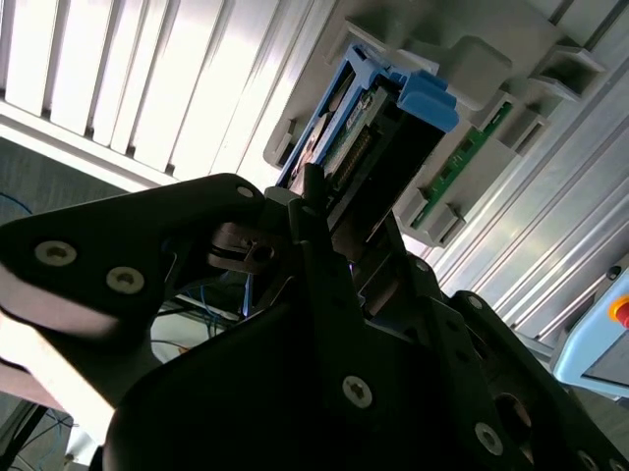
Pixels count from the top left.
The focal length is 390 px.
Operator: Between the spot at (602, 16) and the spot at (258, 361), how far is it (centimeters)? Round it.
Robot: 39 centimeters
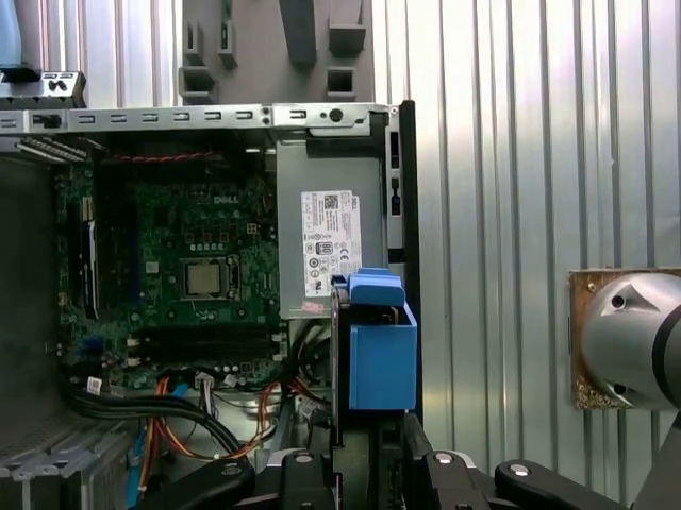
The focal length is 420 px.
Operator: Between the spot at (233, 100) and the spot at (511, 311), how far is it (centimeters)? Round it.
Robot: 39 centimeters
